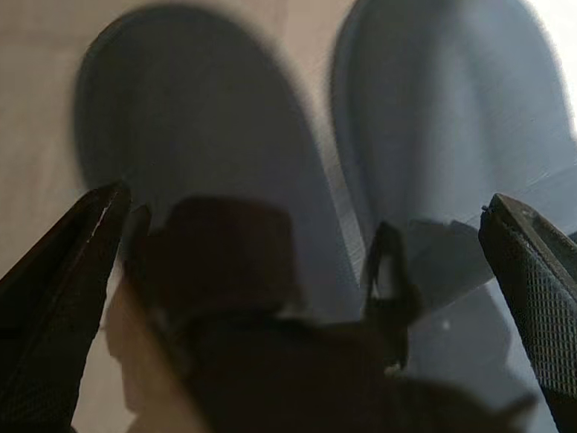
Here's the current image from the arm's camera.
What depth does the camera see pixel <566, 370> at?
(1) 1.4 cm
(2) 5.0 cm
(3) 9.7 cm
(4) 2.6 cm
3
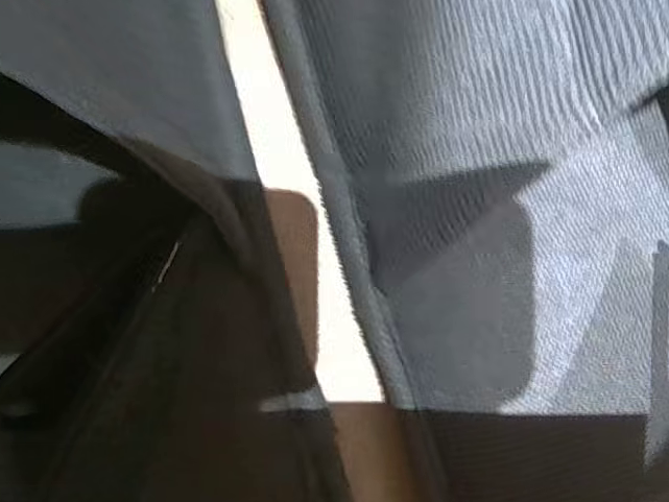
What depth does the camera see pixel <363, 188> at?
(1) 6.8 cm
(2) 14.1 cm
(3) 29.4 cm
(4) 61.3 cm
2
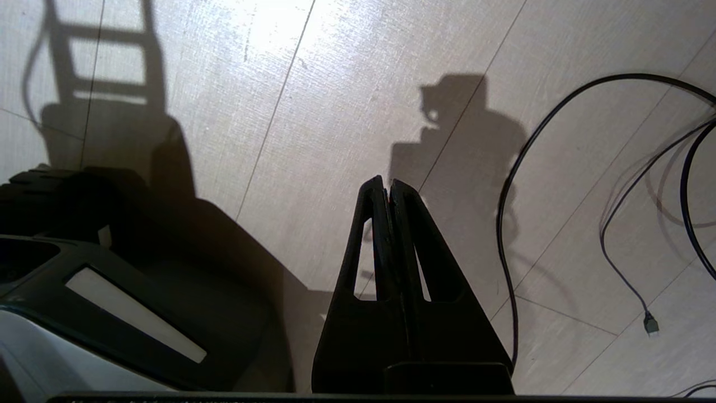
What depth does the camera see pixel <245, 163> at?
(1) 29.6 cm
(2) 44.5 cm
2
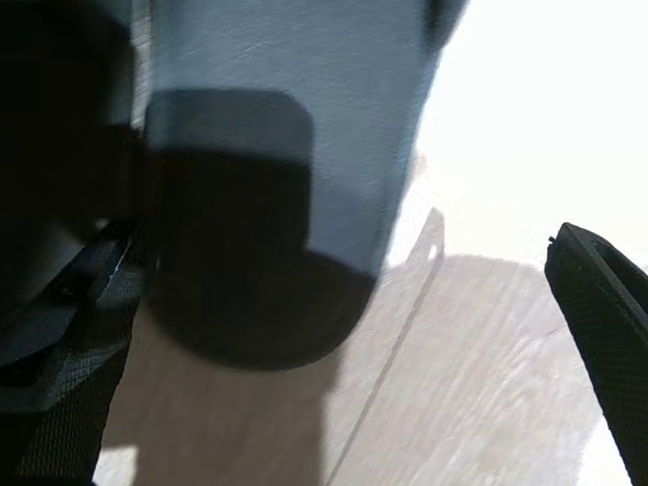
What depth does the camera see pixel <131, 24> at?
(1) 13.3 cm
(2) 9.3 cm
1
